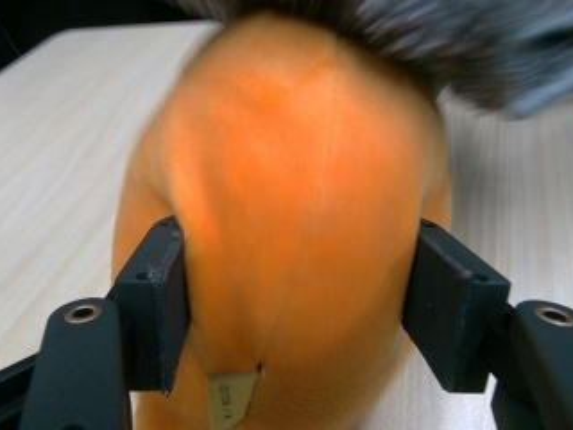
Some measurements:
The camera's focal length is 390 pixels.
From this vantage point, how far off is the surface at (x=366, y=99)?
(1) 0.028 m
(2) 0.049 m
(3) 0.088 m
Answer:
3
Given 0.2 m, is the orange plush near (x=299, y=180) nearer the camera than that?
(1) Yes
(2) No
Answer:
1
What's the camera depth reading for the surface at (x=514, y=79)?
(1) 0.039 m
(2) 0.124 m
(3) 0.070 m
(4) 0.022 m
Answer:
2
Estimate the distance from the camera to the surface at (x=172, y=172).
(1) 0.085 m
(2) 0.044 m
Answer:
1
